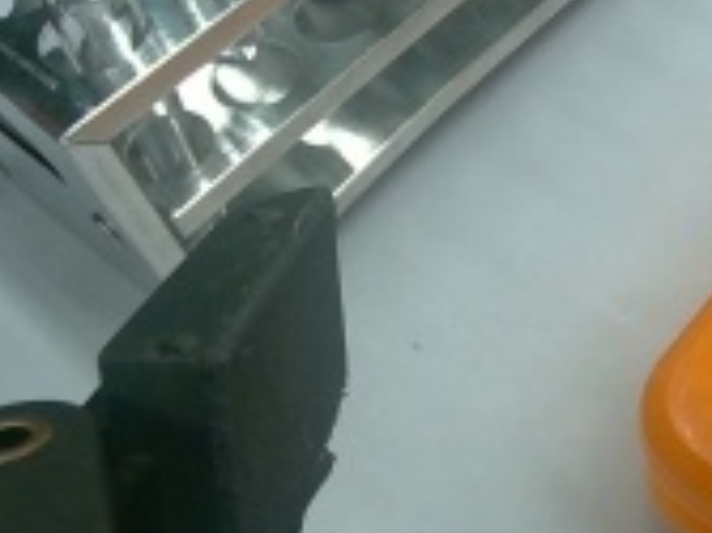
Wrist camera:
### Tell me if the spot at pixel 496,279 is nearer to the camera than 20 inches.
Yep

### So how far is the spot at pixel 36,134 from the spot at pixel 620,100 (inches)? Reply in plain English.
Taking depth into account, the spot at pixel 36,134 and the spot at pixel 620,100 are 5.3 inches apart.

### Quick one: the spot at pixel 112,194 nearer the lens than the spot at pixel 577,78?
Yep

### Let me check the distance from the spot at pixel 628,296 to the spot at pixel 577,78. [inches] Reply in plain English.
The distance separating the spot at pixel 628,296 and the spot at pixel 577,78 is roughly 2.7 inches.

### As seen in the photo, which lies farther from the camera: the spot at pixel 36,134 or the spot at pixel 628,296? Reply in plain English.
Seen from the camera, of the spot at pixel 36,134 and the spot at pixel 628,296 the further one is the spot at pixel 628,296.

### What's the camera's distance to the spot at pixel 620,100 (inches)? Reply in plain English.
Relative to the camera, the spot at pixel 620,100 sits at a depth of 9.0 inches.

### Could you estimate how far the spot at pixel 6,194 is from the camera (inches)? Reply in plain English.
The spot at pixel 6,194 sits 10.1 inches from the camera.

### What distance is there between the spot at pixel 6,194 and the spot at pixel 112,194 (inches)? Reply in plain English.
Between the spot at pixel 6,194 and the spot at pixel 112,194, the distance is 3.8 inches.

